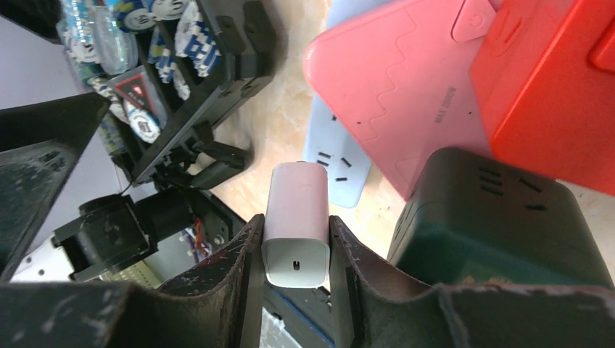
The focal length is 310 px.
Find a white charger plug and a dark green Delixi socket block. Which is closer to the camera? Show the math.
White charger plug: pixel (295, 237), depth ≈ 11.8 cm
Dark green Delixi socket block: pixel (492, 228), depth ≈ 9.3 cm
Comparison: 9.3 < 11.8
Answer: dark green Delixi socket block
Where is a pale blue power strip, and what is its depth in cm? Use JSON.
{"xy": [331, 148], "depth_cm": 19.2}
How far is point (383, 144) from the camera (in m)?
0.145
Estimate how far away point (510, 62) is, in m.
0.072
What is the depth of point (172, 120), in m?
0.270
